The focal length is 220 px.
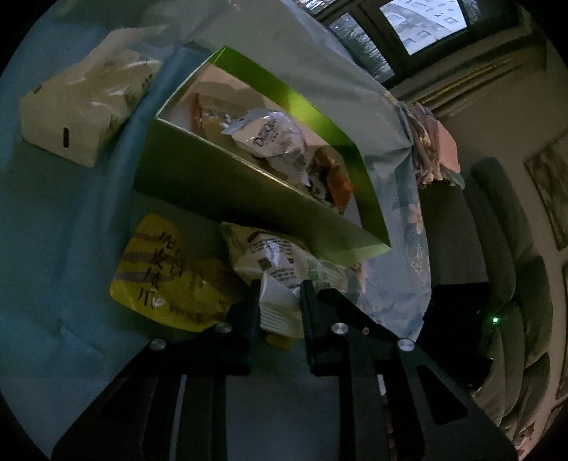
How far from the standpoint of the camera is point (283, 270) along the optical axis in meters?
0.137

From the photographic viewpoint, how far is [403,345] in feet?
0.214

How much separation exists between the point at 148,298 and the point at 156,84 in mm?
220

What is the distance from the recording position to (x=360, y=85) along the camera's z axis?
0.440 meters

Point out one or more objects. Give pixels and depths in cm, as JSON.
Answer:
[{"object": "green box", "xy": [227, 184], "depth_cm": 14.5}, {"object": "yellow snack bag", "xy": [167, 280], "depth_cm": 11.8}]

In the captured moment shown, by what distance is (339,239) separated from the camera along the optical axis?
8.75 inches

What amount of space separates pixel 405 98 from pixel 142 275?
1.532 metres

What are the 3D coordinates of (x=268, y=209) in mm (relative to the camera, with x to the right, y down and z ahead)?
(-14, -18, 173)

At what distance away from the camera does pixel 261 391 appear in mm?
136

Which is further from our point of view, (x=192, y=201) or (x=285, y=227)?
(x=285, y=227)

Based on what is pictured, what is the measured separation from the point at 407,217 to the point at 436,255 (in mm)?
254

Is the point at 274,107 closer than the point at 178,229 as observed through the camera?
No

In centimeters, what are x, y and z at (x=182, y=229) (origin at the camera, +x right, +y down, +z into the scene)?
(-8.0, -0.2, 15.6)

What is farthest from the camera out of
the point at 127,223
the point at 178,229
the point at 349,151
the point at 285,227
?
the point at 349,151

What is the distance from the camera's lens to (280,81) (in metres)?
0.245

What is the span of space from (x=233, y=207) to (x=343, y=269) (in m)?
0.177

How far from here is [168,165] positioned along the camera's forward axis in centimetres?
12.3

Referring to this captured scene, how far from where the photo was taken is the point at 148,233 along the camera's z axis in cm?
12.7
